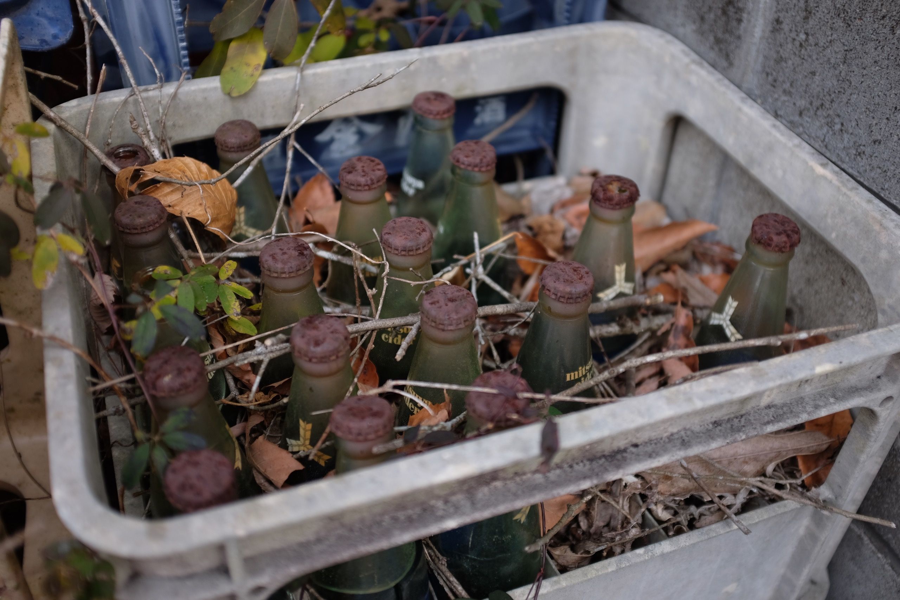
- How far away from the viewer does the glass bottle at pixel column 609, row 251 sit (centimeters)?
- 73.3 cm.
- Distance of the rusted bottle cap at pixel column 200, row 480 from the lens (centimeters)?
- 52.8 cm.
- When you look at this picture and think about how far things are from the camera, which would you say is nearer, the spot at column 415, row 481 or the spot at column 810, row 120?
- The spot at column 415, row 481.
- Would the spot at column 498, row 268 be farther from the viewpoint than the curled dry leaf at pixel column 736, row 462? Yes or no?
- Yes.
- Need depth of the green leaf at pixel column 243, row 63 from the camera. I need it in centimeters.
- 75.6 cm.
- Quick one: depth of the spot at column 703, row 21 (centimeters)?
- 83.7 cm.
